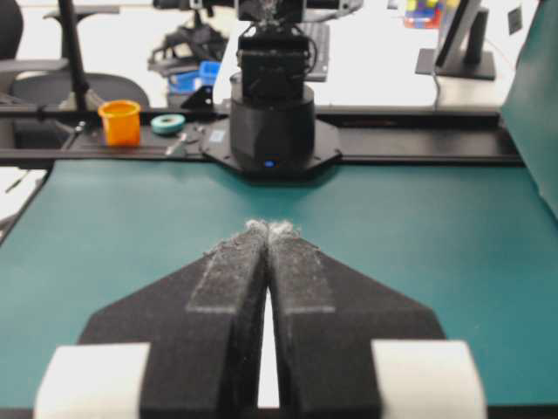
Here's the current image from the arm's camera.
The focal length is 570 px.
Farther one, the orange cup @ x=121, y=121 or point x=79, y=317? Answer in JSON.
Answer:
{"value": "orange cup @ x=121, y=121"}
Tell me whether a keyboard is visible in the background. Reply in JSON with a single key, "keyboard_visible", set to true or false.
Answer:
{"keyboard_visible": true}
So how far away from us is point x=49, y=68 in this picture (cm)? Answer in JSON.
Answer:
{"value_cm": 148.4}
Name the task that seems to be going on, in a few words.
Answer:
No clear task; the gripper looks empty
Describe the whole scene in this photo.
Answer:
A dark gripper with pale pads on its fingers reaches over a mostly bare teal work surface. At the far edge stands a black robot base, with an orange cup and a roll of pale green tape to its left. Behind it are a white desk with a keyboard and a monitor stand, and a dark office chair.
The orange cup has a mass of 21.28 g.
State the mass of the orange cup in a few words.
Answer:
21.28 g
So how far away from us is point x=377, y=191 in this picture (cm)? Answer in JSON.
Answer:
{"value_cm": 75.6}
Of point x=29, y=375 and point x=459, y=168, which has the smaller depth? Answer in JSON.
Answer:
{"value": "point x=29, y=375"}
